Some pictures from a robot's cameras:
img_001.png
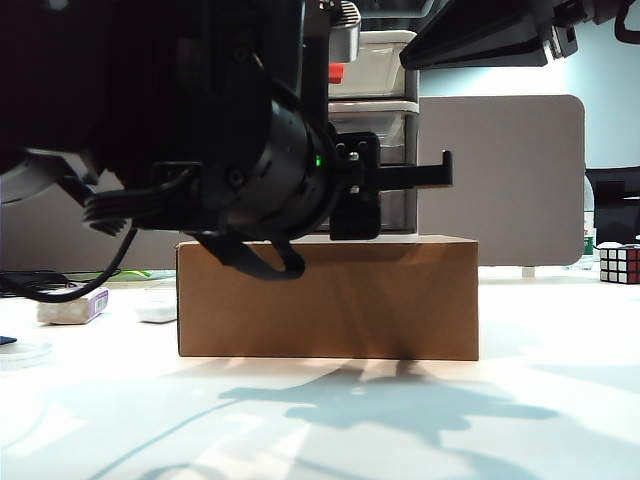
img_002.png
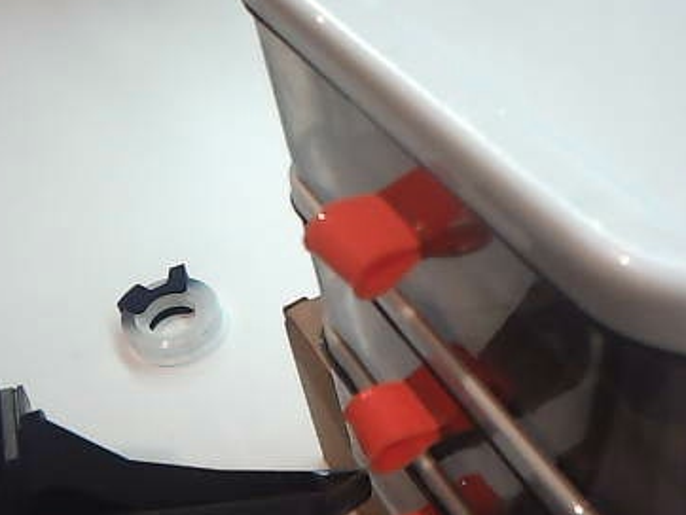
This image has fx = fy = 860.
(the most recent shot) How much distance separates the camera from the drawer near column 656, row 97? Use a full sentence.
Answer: From where the picture was taken, the drawer near column 656, row 97 is about 104mm away.
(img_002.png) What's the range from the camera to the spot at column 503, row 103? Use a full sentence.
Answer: Looking through the camera, the spot at column 503, row 103 is about 107mm away.
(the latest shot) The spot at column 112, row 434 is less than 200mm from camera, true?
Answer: No.
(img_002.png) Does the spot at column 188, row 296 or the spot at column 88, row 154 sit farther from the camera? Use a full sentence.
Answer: Between the spot at column 188, row 296 and the spot at column 88, row 154, the more distant from the lens is the spot at column 88, row 154.
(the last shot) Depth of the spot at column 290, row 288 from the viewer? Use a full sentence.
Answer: The camera is separated from the spot at column 290, row 288 by 454mm.
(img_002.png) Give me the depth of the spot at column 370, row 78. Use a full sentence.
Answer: Relative to the camera, the spot at column 370, row 78 sits at a depth of 121mm.
